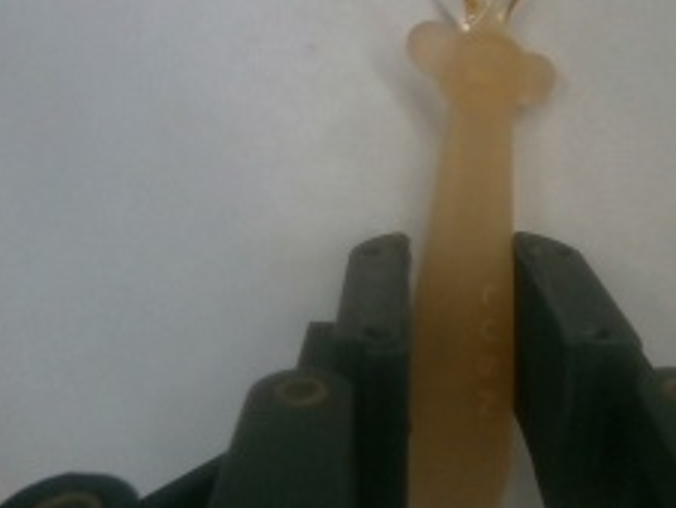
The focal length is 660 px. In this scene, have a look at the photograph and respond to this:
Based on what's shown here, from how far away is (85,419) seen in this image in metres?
0.12

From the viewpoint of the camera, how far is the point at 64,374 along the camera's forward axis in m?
0.12

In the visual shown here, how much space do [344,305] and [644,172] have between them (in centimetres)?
6.5

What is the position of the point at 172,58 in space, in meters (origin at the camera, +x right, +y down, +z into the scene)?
(-0.031, -0.037, 0.126)

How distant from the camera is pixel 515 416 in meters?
0.09

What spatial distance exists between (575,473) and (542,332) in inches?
0.64

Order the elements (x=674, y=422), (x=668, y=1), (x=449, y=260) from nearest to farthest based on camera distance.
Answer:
(x=674, y=422)
(x=449, y=260)
(x=668, y=1)

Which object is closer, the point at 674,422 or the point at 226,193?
the point at 674,422

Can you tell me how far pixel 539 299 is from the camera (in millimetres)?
77

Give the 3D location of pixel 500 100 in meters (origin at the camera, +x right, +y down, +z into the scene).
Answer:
(0.024, -0.023, 0.094)

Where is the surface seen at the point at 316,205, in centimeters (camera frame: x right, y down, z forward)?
(-0.3, -0.9, 11.8)

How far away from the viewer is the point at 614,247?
4.30 inches

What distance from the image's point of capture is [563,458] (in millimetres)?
71

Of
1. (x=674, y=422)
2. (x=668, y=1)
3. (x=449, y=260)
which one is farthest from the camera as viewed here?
(x=668, y=1)

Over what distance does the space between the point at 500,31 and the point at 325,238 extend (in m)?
0.04

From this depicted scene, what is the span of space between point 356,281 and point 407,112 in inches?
1.80

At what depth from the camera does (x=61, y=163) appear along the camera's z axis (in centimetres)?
12.6

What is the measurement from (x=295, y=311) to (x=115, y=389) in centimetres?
3.4

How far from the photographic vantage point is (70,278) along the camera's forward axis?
12.2cm

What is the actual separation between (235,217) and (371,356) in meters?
0.06

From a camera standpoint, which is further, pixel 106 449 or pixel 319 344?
pixel 106 449

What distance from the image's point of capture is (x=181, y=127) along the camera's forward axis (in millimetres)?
123

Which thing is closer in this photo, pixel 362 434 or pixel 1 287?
pixel 362 434
